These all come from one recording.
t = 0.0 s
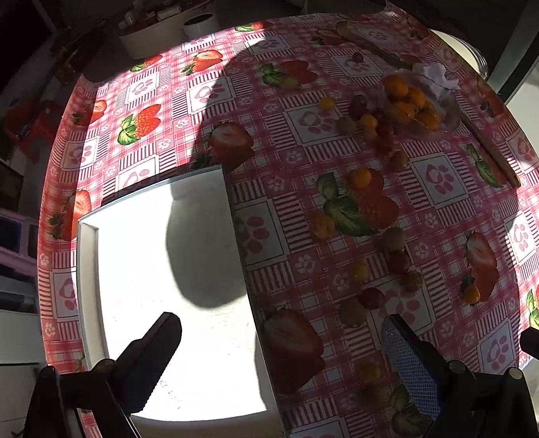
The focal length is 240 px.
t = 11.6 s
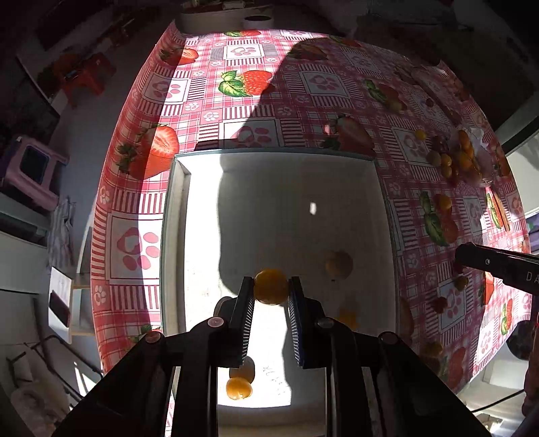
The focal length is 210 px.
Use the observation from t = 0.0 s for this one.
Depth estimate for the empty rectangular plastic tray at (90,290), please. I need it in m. 0.229 meters.
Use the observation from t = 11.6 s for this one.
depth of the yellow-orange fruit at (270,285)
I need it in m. 0.112 meters.
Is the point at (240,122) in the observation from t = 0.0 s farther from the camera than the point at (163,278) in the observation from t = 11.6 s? Yes.
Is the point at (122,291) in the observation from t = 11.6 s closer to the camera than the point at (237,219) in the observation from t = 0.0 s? Yes.
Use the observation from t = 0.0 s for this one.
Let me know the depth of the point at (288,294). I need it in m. 0.222 meters.
